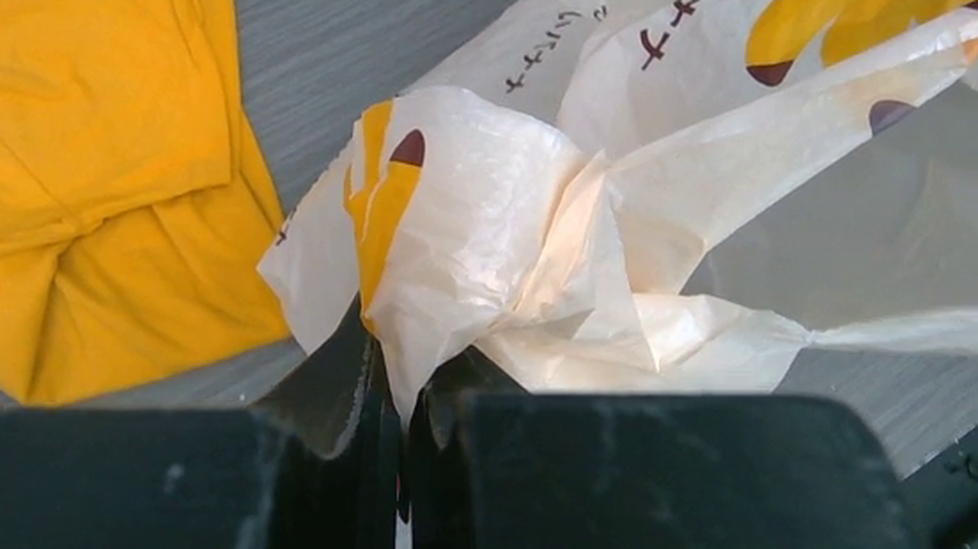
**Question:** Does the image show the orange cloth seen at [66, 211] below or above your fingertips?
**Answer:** above

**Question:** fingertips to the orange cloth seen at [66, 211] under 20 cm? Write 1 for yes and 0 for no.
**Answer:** 0

